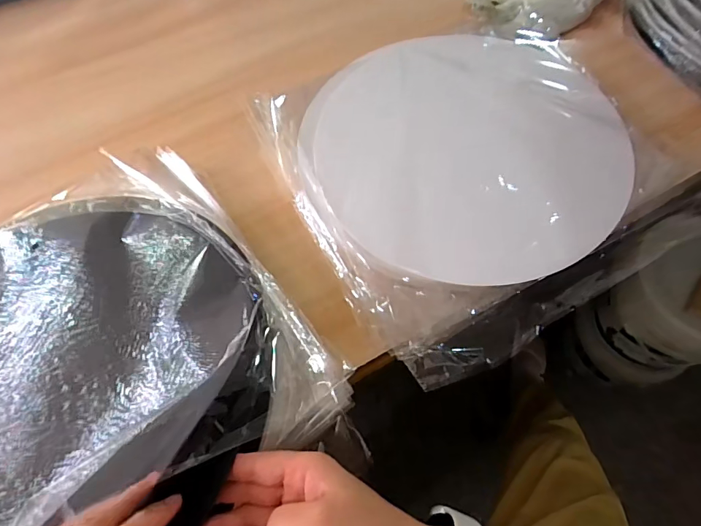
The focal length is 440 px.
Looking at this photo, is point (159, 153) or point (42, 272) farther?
point (159, 153)

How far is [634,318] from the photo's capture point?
2.422 ft

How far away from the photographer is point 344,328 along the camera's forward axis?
1.202ft

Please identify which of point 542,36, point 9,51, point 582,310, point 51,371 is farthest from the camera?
point 582,310

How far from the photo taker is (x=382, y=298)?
365mm

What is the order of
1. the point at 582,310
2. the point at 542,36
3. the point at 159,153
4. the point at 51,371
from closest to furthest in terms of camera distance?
the point at 51,371 < the point at 159,153 < the point at 542,36 < the point at 582,310

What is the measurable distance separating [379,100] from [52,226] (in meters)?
0.312

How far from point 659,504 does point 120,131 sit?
4.054 ft

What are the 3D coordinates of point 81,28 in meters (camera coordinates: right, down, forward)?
(-0.343, -0.302, 0.598)

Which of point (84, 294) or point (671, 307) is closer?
point (84, 294)

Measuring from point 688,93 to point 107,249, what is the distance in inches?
23.69

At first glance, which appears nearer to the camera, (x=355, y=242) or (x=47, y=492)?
(x=47, y=492)

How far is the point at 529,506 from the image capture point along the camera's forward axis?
0.580 meters

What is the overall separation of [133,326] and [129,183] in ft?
0.475

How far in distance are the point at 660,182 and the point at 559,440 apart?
43.5 cm

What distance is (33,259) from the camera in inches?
14.91

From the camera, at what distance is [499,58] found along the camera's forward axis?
1.507 ft

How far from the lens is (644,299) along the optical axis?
70.3cm

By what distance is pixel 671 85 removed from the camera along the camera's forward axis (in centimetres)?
46.1

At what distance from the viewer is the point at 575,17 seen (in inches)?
19.85

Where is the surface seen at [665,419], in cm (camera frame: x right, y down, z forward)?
(85.3, 42.4, 109.8)

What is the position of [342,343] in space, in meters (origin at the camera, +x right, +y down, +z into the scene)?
(-0.006, 0.067, 0.363)

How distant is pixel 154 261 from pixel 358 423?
0.815 metres
